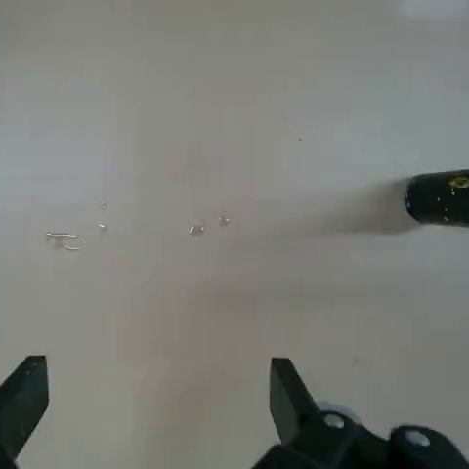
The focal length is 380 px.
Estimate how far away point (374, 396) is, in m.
0.68
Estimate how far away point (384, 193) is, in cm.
63.9
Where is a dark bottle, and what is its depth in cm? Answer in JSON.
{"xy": [454, 197], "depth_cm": 53.2}
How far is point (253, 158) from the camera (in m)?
0.62
